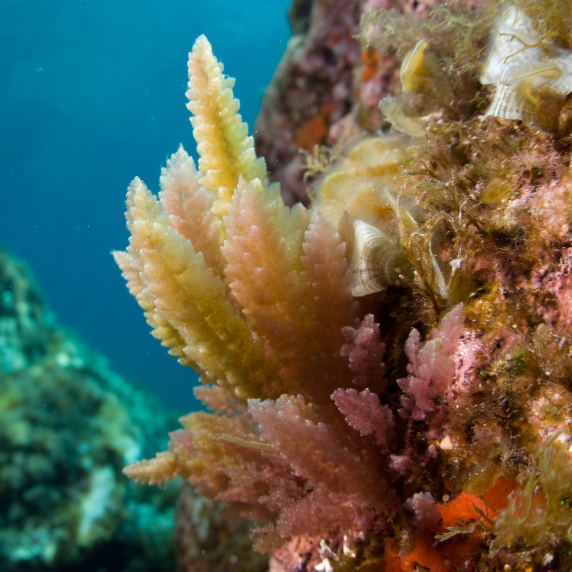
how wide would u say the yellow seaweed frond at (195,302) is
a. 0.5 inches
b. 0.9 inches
b
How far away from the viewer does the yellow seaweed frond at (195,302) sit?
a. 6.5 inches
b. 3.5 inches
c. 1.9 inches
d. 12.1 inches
a
